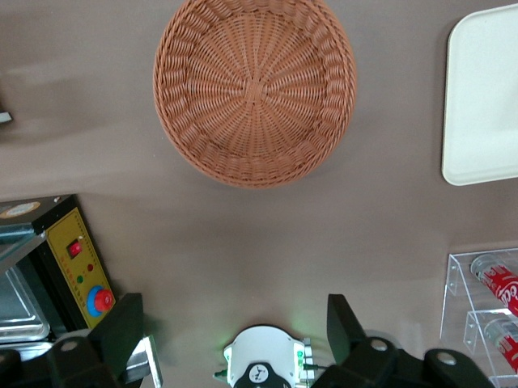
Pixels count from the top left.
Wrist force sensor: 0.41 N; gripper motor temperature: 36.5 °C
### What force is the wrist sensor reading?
The wrist force sensor reads 0.41 N.

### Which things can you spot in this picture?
There's a round woven basket, a white tray, a clear holder with red cans, a black and yellow machine with a red button, a small white device and dark gripper parts, all over a grey surface.

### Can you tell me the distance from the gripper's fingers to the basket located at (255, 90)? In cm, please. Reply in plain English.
39.4 cm from the fingertips.

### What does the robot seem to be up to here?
The gripper is open and holding nothing visible over a table of items, so it may be about to pick something up, but the exact task isn't clear.

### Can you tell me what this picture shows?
It's a view past a robot's dark gripper at a grey surface with a wicker basket, a white tray, red cans in a clear holder, and a machine with a yellow control panel.

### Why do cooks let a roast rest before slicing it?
Resting helps the meat hold on to its juices, so less runs out when it's cut.

